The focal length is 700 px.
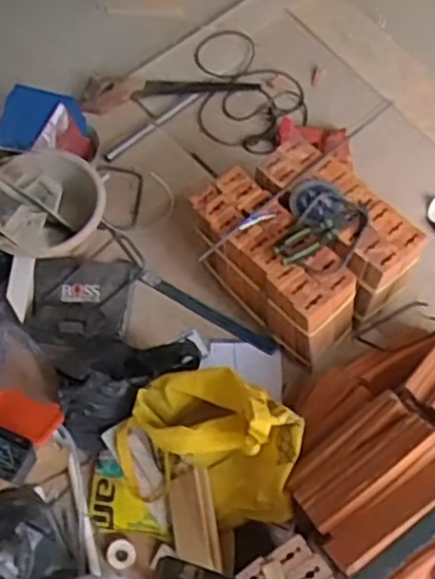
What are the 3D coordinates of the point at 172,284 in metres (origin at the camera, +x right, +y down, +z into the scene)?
(-0.099, -0.009, 1.528)

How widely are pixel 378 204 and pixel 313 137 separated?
0.355 m

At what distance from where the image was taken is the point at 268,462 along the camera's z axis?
1204 millimetres

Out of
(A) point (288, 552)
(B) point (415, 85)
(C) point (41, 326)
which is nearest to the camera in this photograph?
(A) point (288, 552)

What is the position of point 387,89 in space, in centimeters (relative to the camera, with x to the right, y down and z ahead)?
(41.9, -49.1, 178.2)

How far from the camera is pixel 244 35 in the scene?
1.848 metres

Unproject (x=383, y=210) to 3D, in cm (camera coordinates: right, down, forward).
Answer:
(30.9, -14.6, 133.7)

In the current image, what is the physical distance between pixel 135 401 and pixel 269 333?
1.067 ft

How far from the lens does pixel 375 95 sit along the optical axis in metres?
1.789

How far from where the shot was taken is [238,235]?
1313 mm

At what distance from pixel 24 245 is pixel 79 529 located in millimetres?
546

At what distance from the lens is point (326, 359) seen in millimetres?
1421

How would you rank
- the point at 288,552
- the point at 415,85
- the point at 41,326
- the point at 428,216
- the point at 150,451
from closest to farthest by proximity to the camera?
the point at 288,552 < the point at 150,451 < the point at 41,326 < the point at 428,216 < the point at 415,85

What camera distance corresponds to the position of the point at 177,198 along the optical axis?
159.2 centimetres

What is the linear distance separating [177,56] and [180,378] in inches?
35.38

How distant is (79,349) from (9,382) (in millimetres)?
185

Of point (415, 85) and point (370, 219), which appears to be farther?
point (415, 85)

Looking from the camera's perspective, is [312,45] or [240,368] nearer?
[240,368]

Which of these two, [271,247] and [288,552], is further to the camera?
[271,247]

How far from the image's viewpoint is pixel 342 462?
1.126 m

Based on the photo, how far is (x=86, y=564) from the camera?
4.112 ft

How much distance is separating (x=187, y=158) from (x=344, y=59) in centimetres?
48.6

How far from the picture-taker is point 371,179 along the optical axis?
162.2 centimetres
